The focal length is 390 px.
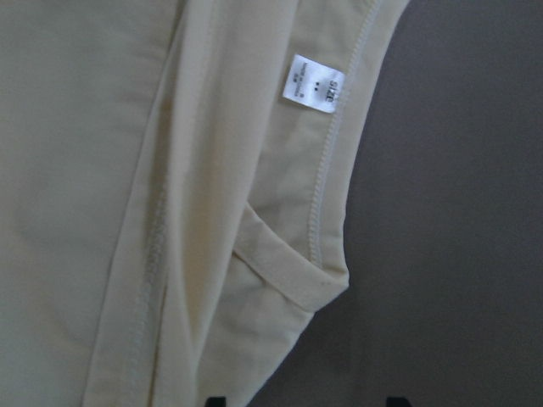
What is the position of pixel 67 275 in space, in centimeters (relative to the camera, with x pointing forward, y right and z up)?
(15.6, -8.1, -2.9)

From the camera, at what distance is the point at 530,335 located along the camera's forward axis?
19.8 centimetres

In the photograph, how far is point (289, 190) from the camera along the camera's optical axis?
0.581 feet

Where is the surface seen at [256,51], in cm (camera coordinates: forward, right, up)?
(16.8, -0.7, 6.5)

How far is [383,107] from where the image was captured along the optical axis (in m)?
0.19

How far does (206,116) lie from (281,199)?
4.9cm

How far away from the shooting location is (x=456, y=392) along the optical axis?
0.622ft

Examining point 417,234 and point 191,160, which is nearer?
point 191,160

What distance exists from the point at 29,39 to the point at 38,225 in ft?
0.25

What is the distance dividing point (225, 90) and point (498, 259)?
15.7 cm

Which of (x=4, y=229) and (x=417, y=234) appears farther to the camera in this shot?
(x=417, y=234)

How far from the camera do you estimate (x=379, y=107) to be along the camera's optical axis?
18.9 cm

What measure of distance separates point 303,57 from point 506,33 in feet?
0.36

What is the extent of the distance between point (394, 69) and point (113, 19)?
5.09 inches

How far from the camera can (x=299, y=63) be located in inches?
7.08

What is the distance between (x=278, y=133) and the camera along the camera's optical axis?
0.18 metres

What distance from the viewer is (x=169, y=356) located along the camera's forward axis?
0.529 feet

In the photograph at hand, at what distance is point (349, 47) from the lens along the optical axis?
7.28 inches

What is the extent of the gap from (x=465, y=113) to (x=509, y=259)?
77 mm

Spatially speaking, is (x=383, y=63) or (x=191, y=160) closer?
(x=191, y=160)

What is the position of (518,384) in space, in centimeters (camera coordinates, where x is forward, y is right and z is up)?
(19.6, 12.4, -9.2)
